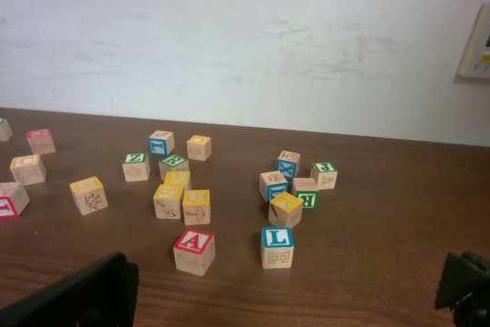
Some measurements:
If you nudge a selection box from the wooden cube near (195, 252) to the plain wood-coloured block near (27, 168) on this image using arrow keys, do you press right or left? left
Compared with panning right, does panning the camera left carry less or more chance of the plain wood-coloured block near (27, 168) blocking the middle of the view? more
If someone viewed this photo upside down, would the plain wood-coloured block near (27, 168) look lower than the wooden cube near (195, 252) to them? yes
